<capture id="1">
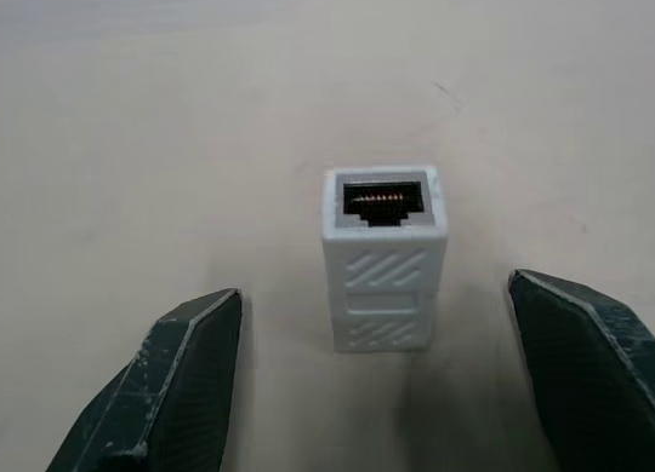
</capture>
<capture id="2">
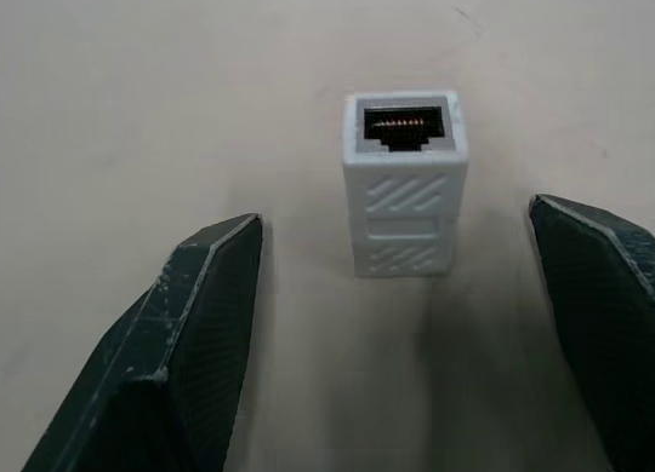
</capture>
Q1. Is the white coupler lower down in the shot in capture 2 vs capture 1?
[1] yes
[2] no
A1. 2

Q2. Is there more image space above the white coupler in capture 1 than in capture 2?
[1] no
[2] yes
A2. 2

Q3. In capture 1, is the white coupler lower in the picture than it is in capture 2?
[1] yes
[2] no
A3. 1

